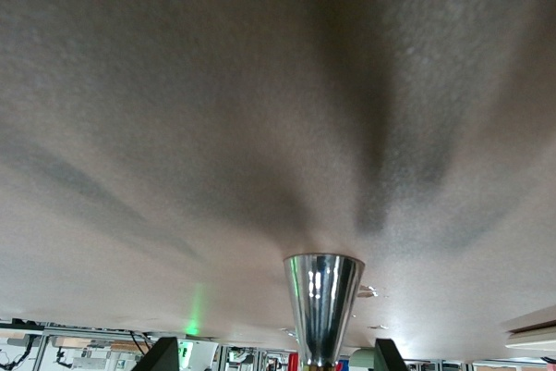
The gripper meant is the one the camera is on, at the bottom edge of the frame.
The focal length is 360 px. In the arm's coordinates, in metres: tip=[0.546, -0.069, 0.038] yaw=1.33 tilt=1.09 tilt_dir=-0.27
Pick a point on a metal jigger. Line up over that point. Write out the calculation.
Metal jigger: pixel (323, 279)
Where the gripper would land: (281, 277)
Gap right in the picture ≈ 0.021 m
Gap up in the picture ≈ 0.013 m
Picture right, in the arm's axes = (cos(yaw), sin(yaw)) = (cos(1.33), sin(1.33)) = (0.238, 0.971)
Picture up, in the arm's axes = (-sin(yaw), cos(yaw)) = (-0.971, 0.238)
Move = gap right × picture right + gap up × picture up = 0.021 × (0.238, 0.971) + 0.013 × (-0.971, 0.238) = (-0.008, 0.023) m
New position = tip + move = (0.546, -0.069) + (-0.008, 0.023) = (0.538, -0.046) m
Distance to move = √((-0.008)² + 0.023²) = 0.024 m
Lined up already (within 0.02 m)? 0.024 ≥ 0.02, so no
